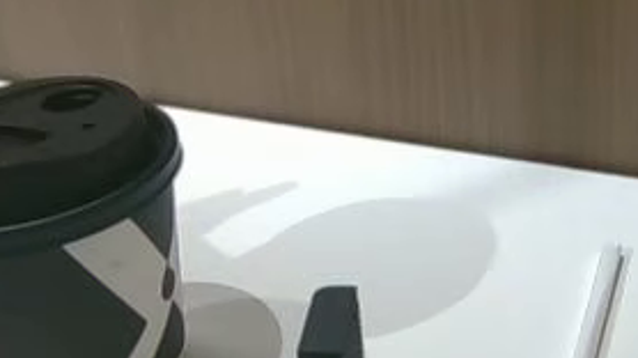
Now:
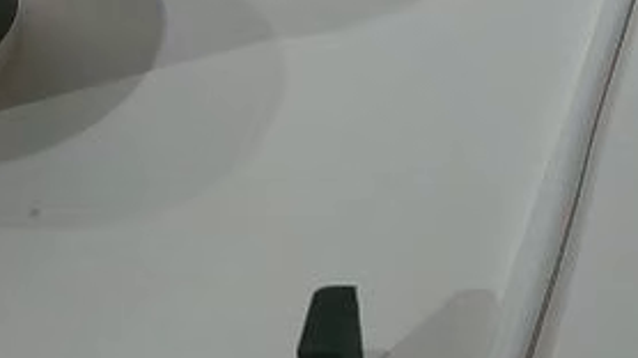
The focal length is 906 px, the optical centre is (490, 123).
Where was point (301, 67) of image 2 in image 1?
[379, 357]
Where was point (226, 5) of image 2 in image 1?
hidden
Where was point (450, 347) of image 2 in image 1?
out of view
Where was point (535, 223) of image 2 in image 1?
out of view
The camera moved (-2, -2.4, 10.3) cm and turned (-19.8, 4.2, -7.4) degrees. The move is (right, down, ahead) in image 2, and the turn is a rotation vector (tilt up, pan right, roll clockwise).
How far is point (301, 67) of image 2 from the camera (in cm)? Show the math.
In image 1: (379, 357)
Lens distortion: small
With the camera's turn undone = (379, 357) rotated by (19.8, -4.2, 7.4) degrees = (305, 20)
Disparity in y = 20 - 67 = -47 px
Pixels from centre = 20 - 123 = -103 px
Depth = (focal length * move down - pixels from centre * move ahead) / disparity = (906 * (-2.4) - (-103) * 10.3) / (-47) = (-2174.4 - (-1060.9)) / (-47) = -1113.5 / (-47) = 23.7 cm
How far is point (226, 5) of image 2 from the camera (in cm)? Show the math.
In image 1: hidden, so can't triangulate
Depth by eye: about 25.6 cm
